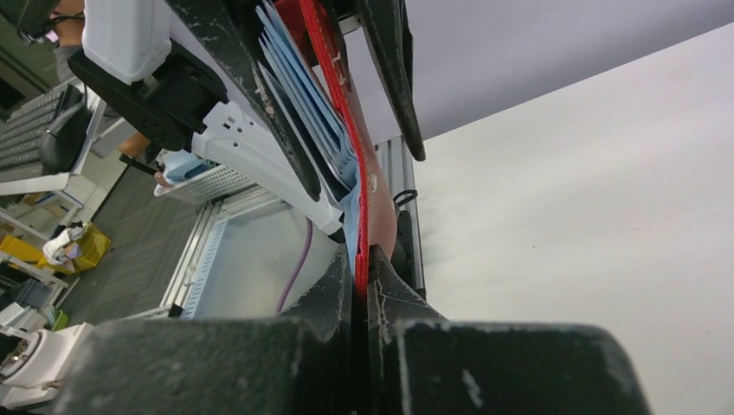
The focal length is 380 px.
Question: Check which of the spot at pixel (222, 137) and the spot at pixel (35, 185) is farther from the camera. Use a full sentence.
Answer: Of the spot at pixel (222, 137) and the spot at pixel (35, 185), the one with the larger depth is the spot at pixel (35, 185).

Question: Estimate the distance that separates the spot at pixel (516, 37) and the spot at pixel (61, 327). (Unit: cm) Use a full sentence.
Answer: The direct distance between the spot at pixel (516, 37) and the spot at pixel (61, 327) works out to 329 centimeters.

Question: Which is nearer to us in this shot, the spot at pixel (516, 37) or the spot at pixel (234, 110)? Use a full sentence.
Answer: Of the spot at pixel (516, 37) and the spot at pixel (234, 110), the one in front from the camera's view is the spot at pixel (234, 110).

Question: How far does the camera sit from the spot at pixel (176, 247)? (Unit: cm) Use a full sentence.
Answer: In this image, the depth of the spot at pixel (176, 247) is roughly 254 centimeters.

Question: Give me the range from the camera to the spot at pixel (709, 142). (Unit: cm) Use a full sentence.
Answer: Looking through the camera, the spot at pixel (709, 142) is about 45 centimeters away.

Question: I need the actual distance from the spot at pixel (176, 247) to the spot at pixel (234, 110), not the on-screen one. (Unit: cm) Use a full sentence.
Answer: Taking depth into account, the spot at pixel (176, 247) and the spot at pixel (234, 110) are 245 centimeters apart.

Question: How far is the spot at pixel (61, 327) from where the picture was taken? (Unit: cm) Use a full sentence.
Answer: From the look of it, the spot at pixel (61, 327) is 259 centimeters from the camera.

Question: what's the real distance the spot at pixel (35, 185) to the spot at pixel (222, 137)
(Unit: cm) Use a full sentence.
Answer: A straight line from the spot at pixel (35, 185) to the spot at pixel (222, 137) would be 35 centimeters long.

